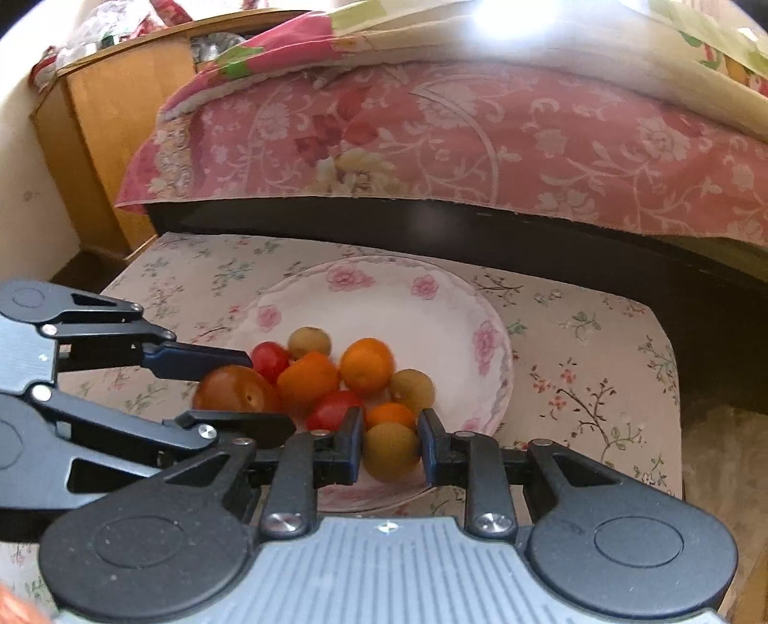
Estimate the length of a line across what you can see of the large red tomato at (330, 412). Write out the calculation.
Actual size: about 3.2 cm
Endpoints: (306, 425), (358, 397)
Apparent size = sqrt((358 - 306)^2 + (425 - 397)^2) = 59 px
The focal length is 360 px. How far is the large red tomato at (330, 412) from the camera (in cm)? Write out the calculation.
Depth = focal length * actual size / apparent size = 360 * 3.2 / 59 = 19.5 cm
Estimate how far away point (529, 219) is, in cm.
24.5
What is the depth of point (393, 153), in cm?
26.0
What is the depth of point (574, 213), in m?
0.224
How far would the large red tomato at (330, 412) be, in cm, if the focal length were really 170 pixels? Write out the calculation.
Depth = focal length * actual size / apparent size = 170 * 3.2 / 59 = 9.2 cm
